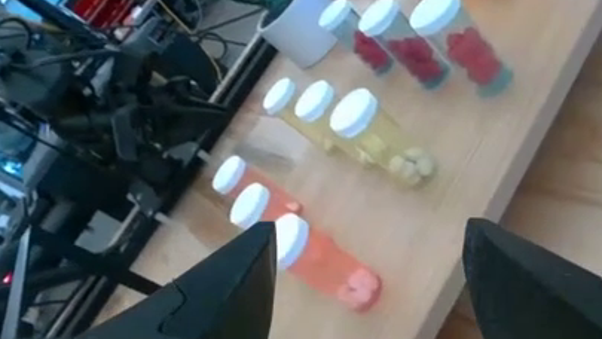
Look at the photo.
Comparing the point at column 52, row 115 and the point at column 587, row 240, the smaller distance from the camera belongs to the point at column 587, row 240.
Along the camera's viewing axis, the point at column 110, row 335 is 6 cm out.
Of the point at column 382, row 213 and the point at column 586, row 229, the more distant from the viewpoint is the point at column 382, row 213.
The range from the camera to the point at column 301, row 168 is 41 cm.
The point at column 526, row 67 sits 26 cm from the camera.
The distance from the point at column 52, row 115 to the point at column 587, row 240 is 53 cm.
